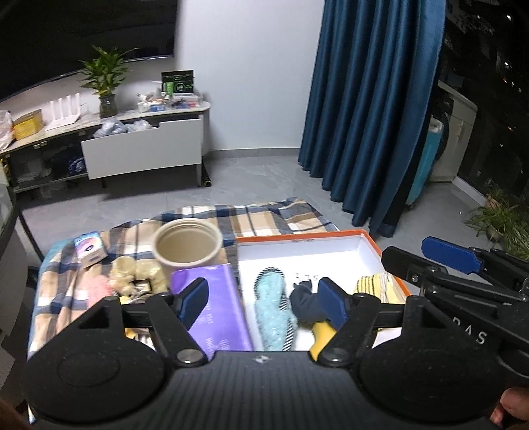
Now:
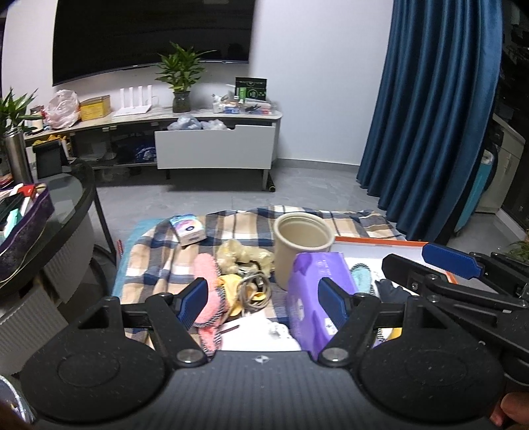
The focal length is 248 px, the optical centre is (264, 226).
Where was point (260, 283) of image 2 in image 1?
hidden
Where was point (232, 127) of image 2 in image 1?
[157, 126]
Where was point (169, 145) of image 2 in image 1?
[96, 154]
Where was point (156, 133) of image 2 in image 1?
[83, 143]
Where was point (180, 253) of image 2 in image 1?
[84, 276]
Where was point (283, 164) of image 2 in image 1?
[219, 156]
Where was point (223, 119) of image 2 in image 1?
[148, 118]
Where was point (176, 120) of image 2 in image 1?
[101, 126]
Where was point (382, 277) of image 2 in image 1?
[303, 278]
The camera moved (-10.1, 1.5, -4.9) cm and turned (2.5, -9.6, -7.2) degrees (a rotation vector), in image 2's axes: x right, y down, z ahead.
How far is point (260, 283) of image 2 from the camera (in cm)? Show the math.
Match in image 1: hidden, so can't triangulate
Depth by eye ≈ 34.0 cm
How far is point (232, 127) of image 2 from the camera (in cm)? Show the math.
Match in image 1: (157, 126)
Lens distortion: too large to triangulate
Depth by eye ≈ 113.4 cm
